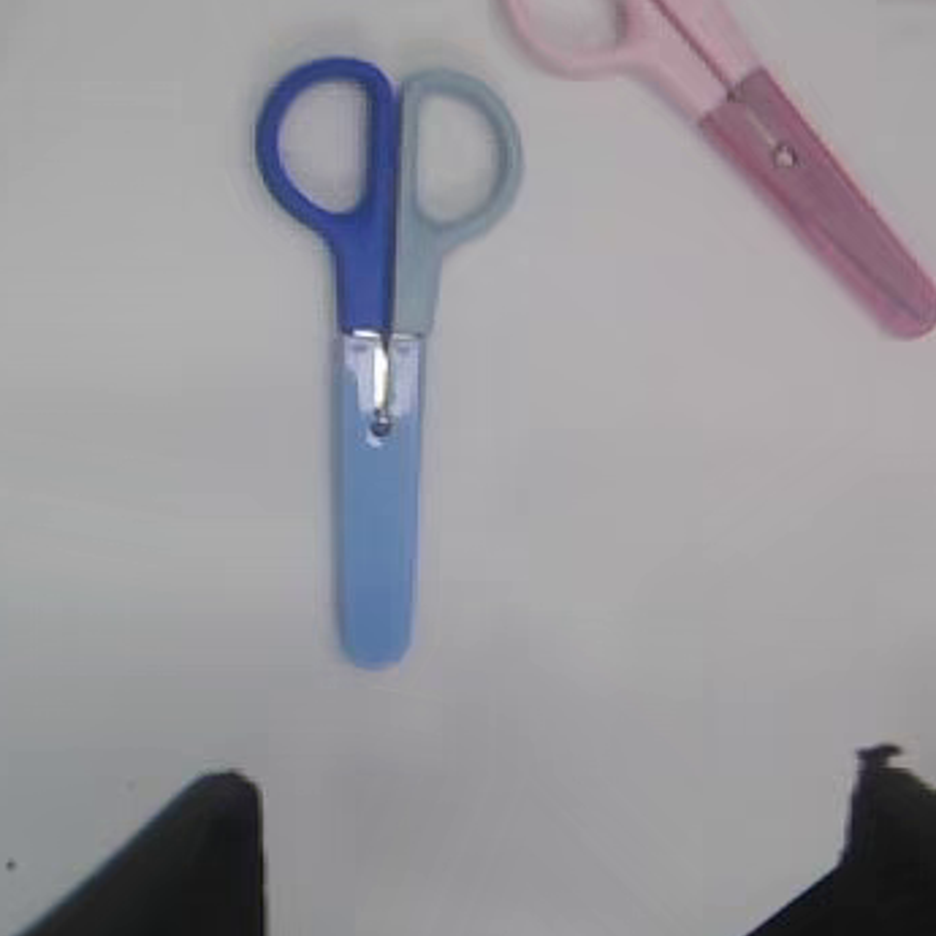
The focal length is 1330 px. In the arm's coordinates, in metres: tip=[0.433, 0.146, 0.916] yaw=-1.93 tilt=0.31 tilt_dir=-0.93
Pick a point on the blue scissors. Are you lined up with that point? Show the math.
Blue scissors: at (381, 356)
Where the gripper would land: (415, 588)
Offset right in the image ≈ -0.006 m
Offset up in the image ≈ 0.047 m
Image right, in the arm's axes = (cos(yaw), sin(yaw)) = (cos(-1.93), sin(-1.93)) = (-0.352, -0.936)
Image up, in the arm's axes = (-sin(yaw), cos(yaw)) = (0.936, -0.352)
Move = offset right · image right + offset up · image up = -0.006 · (-0.352, -0.936) + 0.047 · (0.936, -0.352) = (0.046, -0.011) m
New position = tip + move = (0.433, 0.146) + (0.046, -0.011) = (0.479, 0.135) m
Distance to move = √(0.046² + (-0.011)²) = 0.047 m
Lined up (within 0.02 m)? 0.047 ≥ 0.02, so no
